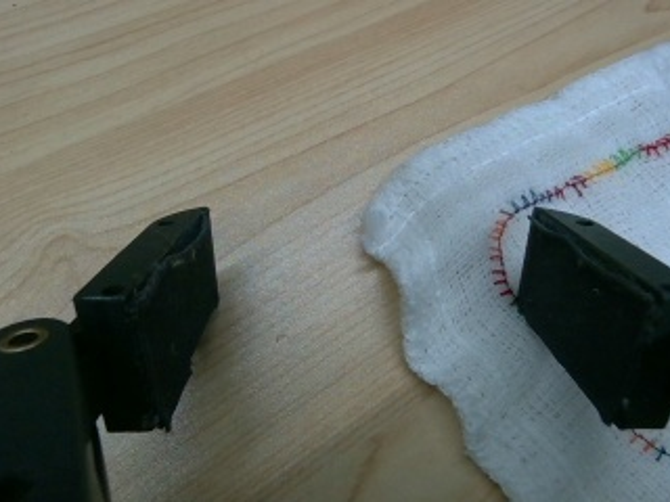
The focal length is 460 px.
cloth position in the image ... <482, 314>
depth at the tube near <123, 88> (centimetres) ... Not in this picture
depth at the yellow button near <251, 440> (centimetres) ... Not in the image
